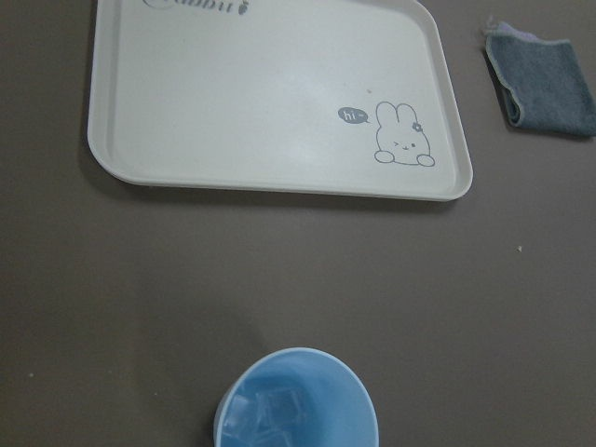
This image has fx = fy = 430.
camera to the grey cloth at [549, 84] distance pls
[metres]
0.479 m
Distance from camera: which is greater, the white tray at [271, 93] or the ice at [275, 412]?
The white tray
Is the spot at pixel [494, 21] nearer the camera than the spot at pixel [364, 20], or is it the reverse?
The spot at pixel [364, 20]
